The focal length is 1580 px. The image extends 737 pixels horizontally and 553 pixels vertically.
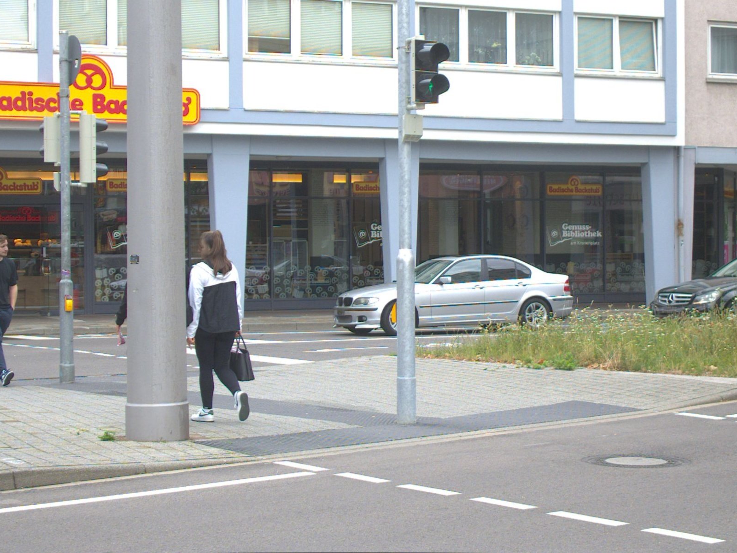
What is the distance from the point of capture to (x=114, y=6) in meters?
31.1

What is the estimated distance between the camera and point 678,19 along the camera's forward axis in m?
36.1

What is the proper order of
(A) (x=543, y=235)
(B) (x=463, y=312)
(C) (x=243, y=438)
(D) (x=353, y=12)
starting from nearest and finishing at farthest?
1. (C) (x=243, y=438)
2. (B) (x=463, y=312)
3. (D) (x=353, y=12)
4. (A) (x=543, y=235)

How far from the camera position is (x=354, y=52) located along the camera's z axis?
33.1 meters

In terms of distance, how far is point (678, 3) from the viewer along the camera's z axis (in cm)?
3598

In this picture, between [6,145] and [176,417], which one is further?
[6,145]

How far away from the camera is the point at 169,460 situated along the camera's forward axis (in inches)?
444

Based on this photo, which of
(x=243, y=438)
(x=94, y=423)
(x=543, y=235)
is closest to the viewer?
(x=243, y=438)

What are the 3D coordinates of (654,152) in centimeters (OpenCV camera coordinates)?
(656, -282, 3633)

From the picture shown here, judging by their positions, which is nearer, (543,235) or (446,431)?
(446,431)

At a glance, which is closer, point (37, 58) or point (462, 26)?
point (37, 58)

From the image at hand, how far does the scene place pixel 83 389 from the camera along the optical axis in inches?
701

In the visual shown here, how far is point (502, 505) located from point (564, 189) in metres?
29.6

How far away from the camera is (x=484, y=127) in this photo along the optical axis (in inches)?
1340

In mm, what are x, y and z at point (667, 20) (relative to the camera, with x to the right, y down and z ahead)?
(6821, -5814, 36129)

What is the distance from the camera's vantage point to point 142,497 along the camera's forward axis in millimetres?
9925

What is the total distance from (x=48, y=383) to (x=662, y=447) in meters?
8.80

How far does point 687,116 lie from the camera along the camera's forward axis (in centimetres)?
3606

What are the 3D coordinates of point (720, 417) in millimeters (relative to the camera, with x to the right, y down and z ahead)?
(3140, 1246, 14146)

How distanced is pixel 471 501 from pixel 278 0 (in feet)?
78.0

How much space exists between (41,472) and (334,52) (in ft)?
76.7

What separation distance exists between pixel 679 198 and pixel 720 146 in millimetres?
1661

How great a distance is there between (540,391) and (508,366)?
2600mm
